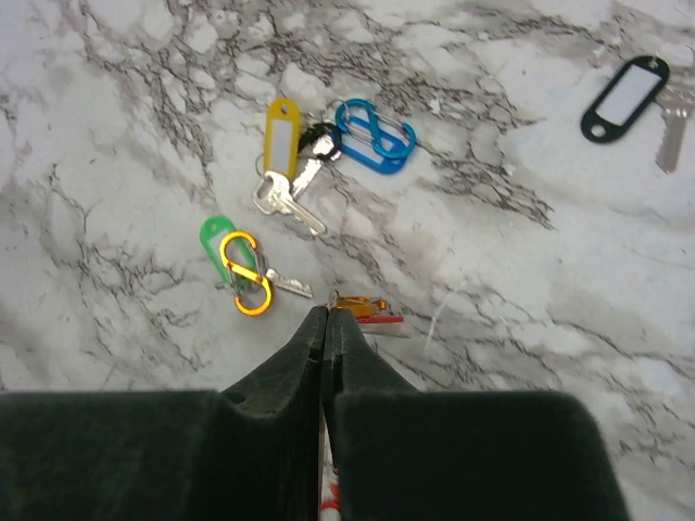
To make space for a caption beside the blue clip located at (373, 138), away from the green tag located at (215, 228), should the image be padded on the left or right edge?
right
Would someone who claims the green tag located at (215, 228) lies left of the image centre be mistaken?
no
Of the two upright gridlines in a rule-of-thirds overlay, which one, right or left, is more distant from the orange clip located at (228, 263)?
right
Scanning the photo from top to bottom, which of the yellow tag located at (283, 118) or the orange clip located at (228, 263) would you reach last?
the orange clip
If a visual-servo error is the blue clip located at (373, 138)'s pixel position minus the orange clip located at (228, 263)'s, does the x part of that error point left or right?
right
